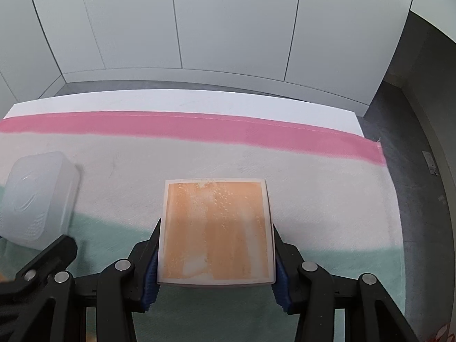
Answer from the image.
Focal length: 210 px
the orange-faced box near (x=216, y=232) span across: 4.9 cm
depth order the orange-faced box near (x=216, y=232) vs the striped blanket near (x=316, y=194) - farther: the striped blanket
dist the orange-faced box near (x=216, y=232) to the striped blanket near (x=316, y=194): 9.3 cm
